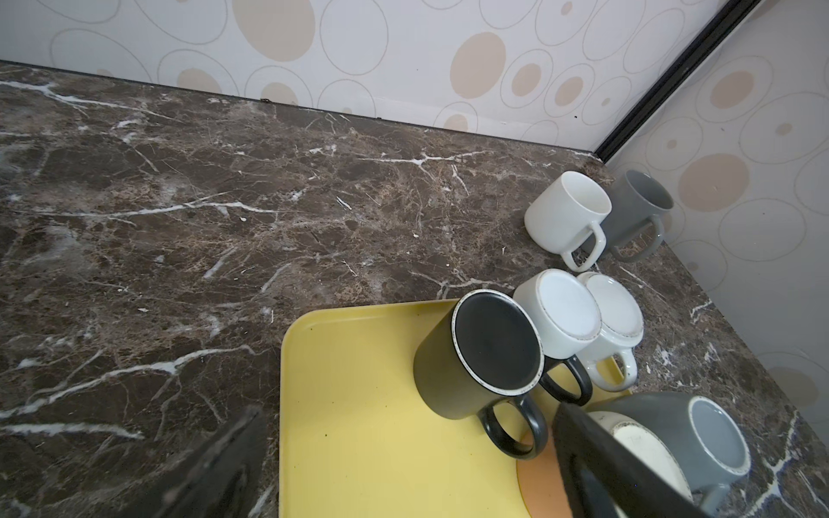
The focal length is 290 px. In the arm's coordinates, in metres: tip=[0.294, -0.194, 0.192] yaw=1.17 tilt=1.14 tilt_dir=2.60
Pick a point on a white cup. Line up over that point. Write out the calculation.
White cup: pixel (623, 322)
Spot straight below the gripper: (341, 471)
Offset right in the picture ≈ 0.260 m
Offset up in the picture ≈ 0.116 m
Picture right, in the arm's axes = (cos(yaw), sin(yaw)) = (cos(1.17), sin(1.17)) = (0.390, 0.921)
Picture up, in the arm's axes = (-sin(yaw), cos(yaw)) = (-0.921, 0.390)
Move = offset right × picture right + offset up × picture up = 0.260 × (0.390, 0.921) + 0.116 × (-0.921, 0.390) = (-0.005, 0.285) m
Target = tip + move = (0.294, -0.194) + (-0.005, 0.285) = (0.289, 0.091) m
Distance to move = √((-0.005)² + 0.285²) = 0.285 m
Lined up before the move (within 0.02 m)? 0.285 ≥ 0.02, so no
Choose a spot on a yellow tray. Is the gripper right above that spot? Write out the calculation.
Yellow tray: pixel (372, 457)
Spot straight below the gripper: (341, 471)
Offset right in the picture ≈ 0.024 m
Offset up in the picture ≈ 0.009 m
Picture right, in the arm's axes = (cos(yaw), sin(yaw)) = (cos(1.17), sin(1.17)) = (0.390, 0.921)
Picture up, in the arm's axes = (-sin(yaw), cos(yaw)) = (-0.921, 0.390)
Move = offset right × picture right + offset up × picture up = 0.024 × (0.390, 0.921) + 0.009 × (-0.921, 0.390) = (0.001, 0.026) m
Target = tip + move = (0.294, -0.194) + (0.001, 0.026) = (0.295, -0.168) m
Distance to move = √(0.001² + 0.026²) = 0.026 m
Lined up (within 0.02 m)? 0.026 ≥ 0.02, so no
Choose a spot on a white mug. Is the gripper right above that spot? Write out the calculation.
White mug: pixel (571, 207)
Spot straight below the gripper: (341, 471)
Offset right in the picture ≈ 0.263 m
Offset up in the picture ≈ 0.277 m
Picture right, in the arm's axes = (cos(yaw), sin(yaw)) = (cos(1.17), sin(1.17)) = (0.390, 0.921)
Picture up, in the arm's axes = (-sin(yaw), cos(yaw)) = (-0.921, 0.390)
Move = offset right × picture right + offset up × picture up = 0.263 × (0.390, 0.921) + 0.277 × (-0.921, 0.390) = (-0.153, 0.350) m
Target = tip + move = (0.294, -0.194) + (-0.153, 0.350) = (0.141, 0.156) m
Distance to move = √((-0.153)² + 0.350²) = 0.382 m
Lined up (within 0.02 m)? 0.382 ≥ 0.02, so no
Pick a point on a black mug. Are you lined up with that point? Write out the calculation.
Black mug: pixel (479, 358)
Spot straight below the gripper: (341, 471)
Offset right in the picture ≈ 0.080 m
Offset up in the picture ≈ 0.059 m
Picture right, in the arm's axes = (cos(yaw), sin(yaw)) = (cos(1.17), sin(1.17)) = (0.390, 0.921)
Picture up, in the arm's axes = (-sin(yaw), cos(yaw)) = (-0.921, 0.390)
Move = offset right × picture right + offset up × picture up = 0.080 × (0.390, 0.921) + 0.059 × (-0.921, 0.390) = (-0.023, 0.097) m
Target = tip + move = (0.294, -0.194) + (-0.023, 0.097) = (0.271, -0.097) m
Distance to move = √((-0.023)² + 0.097²) = 0.100 m
Lined up (within 0.02 m)? 0.100 ≥ 0.02, so no
